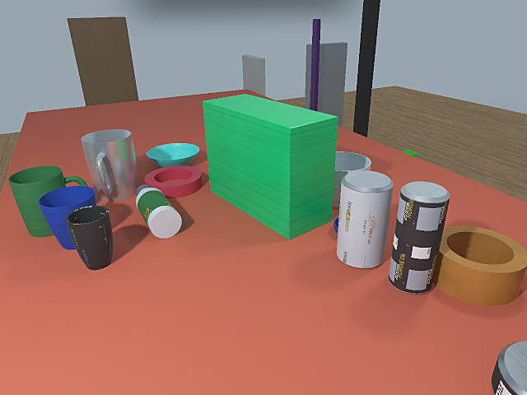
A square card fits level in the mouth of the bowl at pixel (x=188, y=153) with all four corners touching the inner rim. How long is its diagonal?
0.116 m
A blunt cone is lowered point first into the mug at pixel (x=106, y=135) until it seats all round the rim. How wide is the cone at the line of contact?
0.085 m
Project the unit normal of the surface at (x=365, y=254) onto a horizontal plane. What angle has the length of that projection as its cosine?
0 deg
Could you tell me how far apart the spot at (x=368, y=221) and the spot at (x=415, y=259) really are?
0.073 m
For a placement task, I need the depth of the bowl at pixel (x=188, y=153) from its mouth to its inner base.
0.034 m
